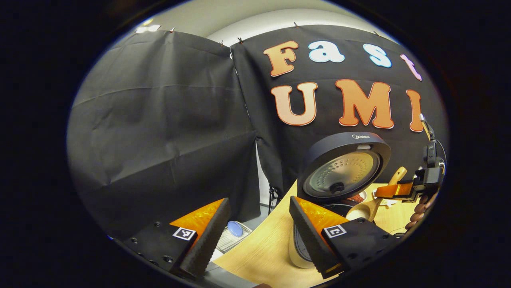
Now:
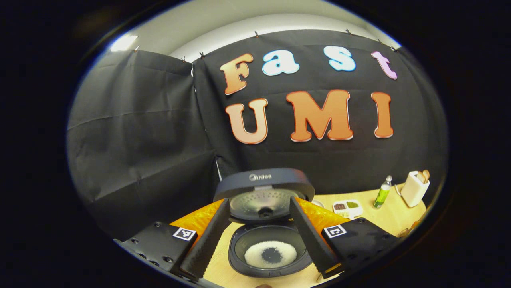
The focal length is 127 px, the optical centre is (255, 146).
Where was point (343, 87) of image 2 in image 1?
[383, 80]
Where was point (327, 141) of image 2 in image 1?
[371, 127]
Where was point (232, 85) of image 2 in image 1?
[278, 68]
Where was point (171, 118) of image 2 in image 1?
[215, 95]
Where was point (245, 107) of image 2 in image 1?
[293, 89]
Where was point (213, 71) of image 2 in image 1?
[255, 54]
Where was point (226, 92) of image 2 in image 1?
[273, 74]
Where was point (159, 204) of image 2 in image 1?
[194, 185]
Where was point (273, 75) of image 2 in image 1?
[321, 62]
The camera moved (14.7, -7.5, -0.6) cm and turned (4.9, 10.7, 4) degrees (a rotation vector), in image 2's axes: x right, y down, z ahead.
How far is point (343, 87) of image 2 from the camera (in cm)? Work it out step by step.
Match in image 1: (383, 80)
Lens distortion: too large to triangulate
Estimated depth ~ 50.3 cm
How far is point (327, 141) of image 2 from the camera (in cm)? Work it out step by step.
Match in image 1: (371, 127)
Lens distortion: too large to triangulate
Estimated depth ~ 61.8 cm
